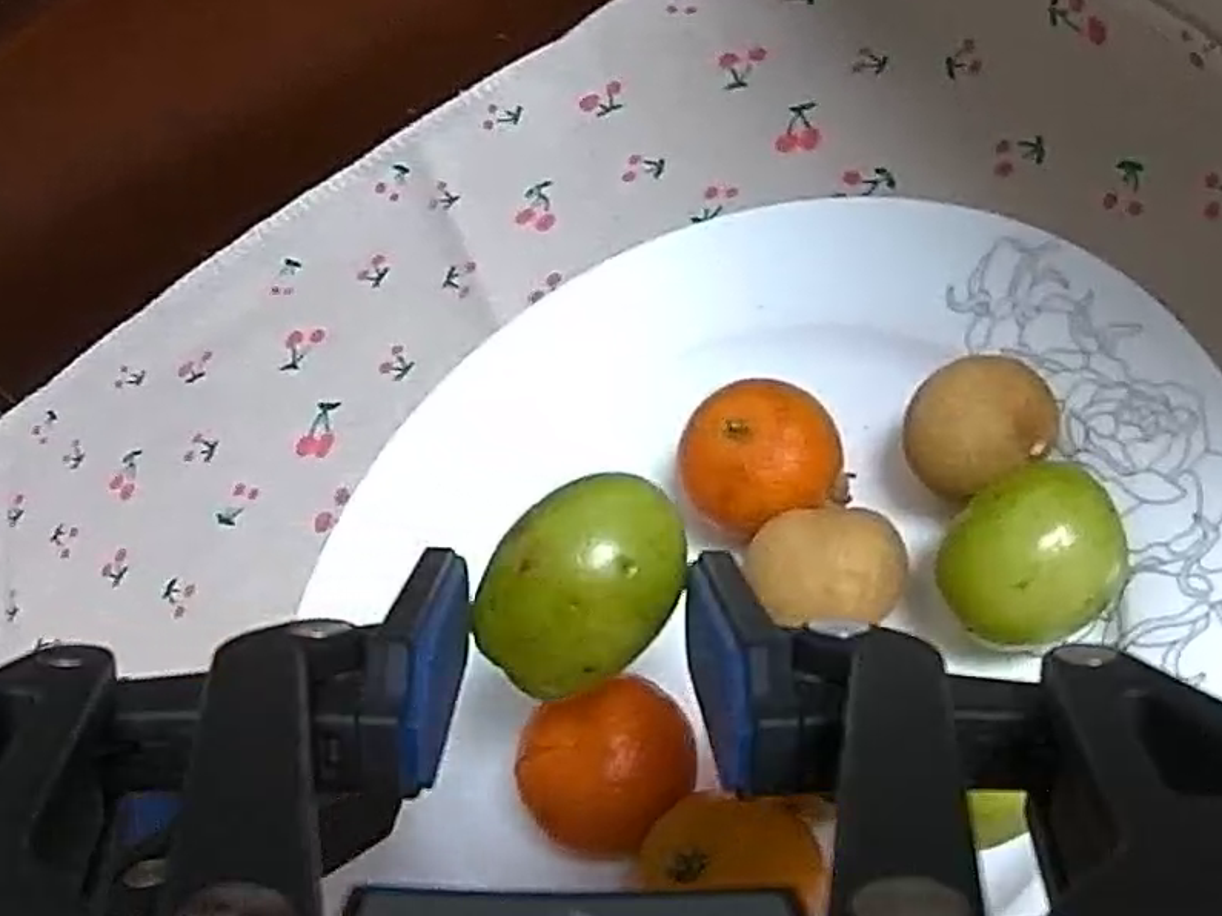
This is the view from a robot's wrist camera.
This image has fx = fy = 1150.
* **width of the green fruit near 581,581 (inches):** 1.3
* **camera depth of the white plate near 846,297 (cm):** 24.1
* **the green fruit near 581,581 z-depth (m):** 0.142
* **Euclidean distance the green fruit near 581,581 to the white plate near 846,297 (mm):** 121
